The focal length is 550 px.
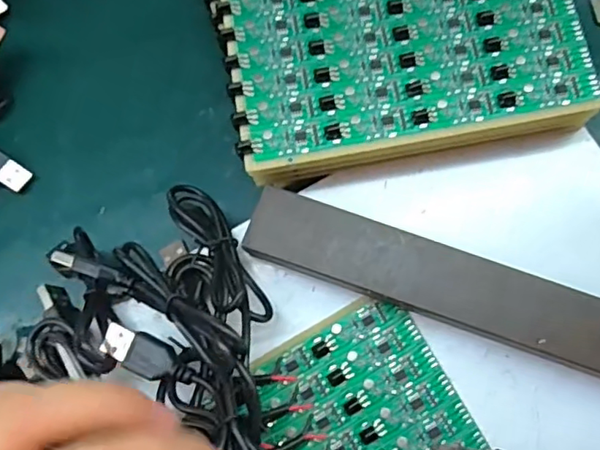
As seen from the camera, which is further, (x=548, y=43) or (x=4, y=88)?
(x=4, y=88)

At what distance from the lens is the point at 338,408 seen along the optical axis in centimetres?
22.8

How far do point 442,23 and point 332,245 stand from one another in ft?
0.364

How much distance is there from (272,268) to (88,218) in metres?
0.115

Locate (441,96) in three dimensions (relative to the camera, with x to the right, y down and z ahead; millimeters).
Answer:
(62, -55, 234)

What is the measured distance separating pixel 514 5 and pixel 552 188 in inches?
3.28

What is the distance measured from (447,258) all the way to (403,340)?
0.134 ft

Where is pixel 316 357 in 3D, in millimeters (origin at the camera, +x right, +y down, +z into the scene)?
(8, 57, 235)

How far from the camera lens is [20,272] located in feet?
0.992

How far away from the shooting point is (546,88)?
22.7 cm

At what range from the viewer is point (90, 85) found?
0.330 meters

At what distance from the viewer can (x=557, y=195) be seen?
0.241 m

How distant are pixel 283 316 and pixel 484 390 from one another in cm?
9.2

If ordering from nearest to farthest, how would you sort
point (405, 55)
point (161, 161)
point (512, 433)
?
point (512, 433) < point (405, 55) < point (161, 161)

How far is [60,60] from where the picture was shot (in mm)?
336

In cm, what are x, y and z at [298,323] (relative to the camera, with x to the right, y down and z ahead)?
(0.0, 4.3, 24.1)

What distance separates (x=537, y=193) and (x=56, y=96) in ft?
0.865

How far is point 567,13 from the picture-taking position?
0.771ft

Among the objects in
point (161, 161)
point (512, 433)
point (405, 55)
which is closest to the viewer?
point (512, 433)

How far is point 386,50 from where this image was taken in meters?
0.244

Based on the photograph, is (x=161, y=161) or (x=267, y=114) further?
(x=161, y=161)

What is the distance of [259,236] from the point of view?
23.7cm

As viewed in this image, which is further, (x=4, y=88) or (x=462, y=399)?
(x=4, y=88)
